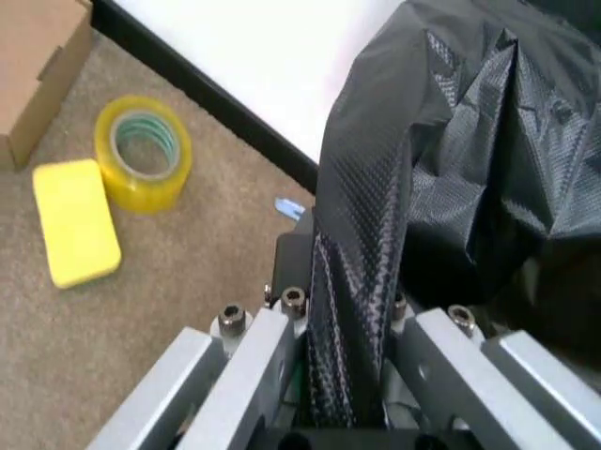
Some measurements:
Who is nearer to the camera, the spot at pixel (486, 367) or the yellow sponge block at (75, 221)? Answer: spot at pixel (486, 367)
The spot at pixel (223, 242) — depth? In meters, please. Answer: 0.473
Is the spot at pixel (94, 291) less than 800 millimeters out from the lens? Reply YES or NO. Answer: YES.
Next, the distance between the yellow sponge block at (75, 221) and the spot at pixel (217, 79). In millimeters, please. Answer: 259
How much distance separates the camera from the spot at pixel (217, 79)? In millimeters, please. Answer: 492
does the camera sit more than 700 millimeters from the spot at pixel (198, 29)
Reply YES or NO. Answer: NO.
